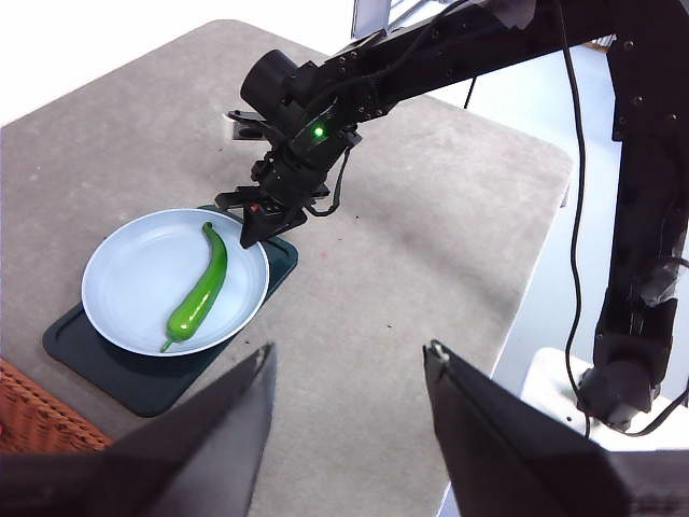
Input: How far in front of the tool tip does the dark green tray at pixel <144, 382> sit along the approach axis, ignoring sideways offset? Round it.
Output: 12in.
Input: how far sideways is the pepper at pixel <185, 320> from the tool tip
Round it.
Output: Left: 7in.
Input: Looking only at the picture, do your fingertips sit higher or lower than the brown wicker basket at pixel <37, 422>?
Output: Higher.
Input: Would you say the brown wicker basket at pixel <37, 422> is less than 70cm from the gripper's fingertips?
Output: Yep.
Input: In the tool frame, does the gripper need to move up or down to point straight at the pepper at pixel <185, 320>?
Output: Down.
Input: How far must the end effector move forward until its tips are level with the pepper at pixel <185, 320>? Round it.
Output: 14in.
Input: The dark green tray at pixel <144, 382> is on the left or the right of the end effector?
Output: Left.
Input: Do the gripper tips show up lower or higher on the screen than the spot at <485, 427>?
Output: Higher.
